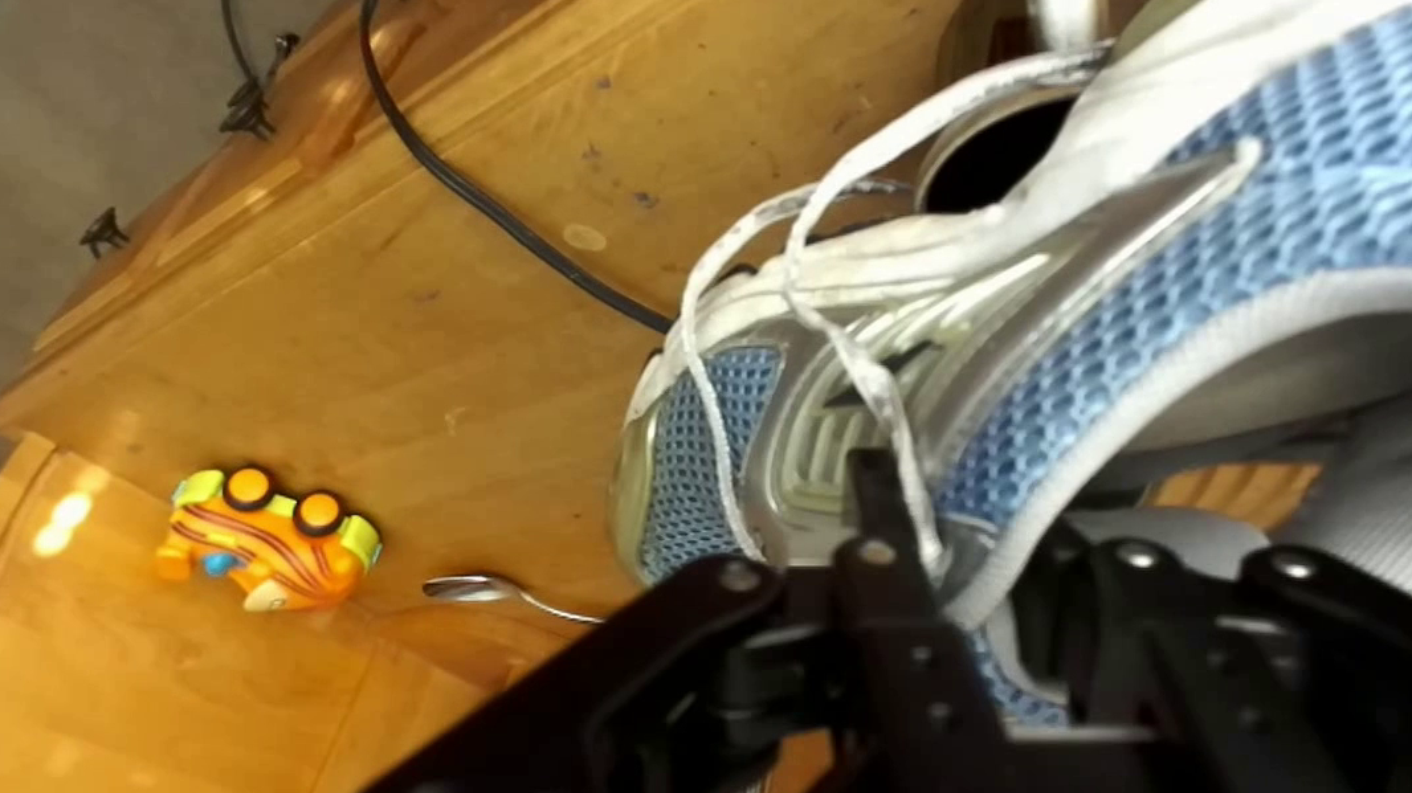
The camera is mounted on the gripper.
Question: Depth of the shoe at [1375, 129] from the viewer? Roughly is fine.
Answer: around 13 centimetres

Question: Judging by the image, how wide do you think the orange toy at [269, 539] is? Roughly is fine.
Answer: around 8 centimetres

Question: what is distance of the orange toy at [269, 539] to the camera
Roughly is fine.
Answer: around 59 centimetres

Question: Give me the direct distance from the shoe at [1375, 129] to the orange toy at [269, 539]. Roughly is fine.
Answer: around 61 centimetres

